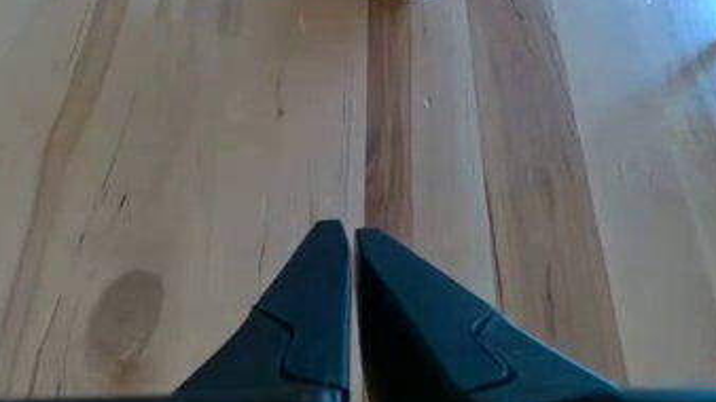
I want to know how far the spot at pixel (x=619, y=43) is from the camera. Give it in centimetres.
=> 31 cm
The spot at pixel (x=481, y=242) — depth in centimetres?
=> 23 cm
Work out how far the spot at pixel (x=109, y=125) is from the camera's viewpoint. Give it in centimetres.
=> 20 cm
the depth at the spot at pixel (x=142, y=210) in centimetres?
=> 19 cm
Which one is closer up, the spot at pixel (x=147, y=163) or the spot at pixel (x=363, y=89)?
=> the spot at pixel (x=147, y=163)
Please tell me the depth of the spot at pixel (x=60, y=263) as seen from the camera. Give it in centimetres.
=> 18 cm
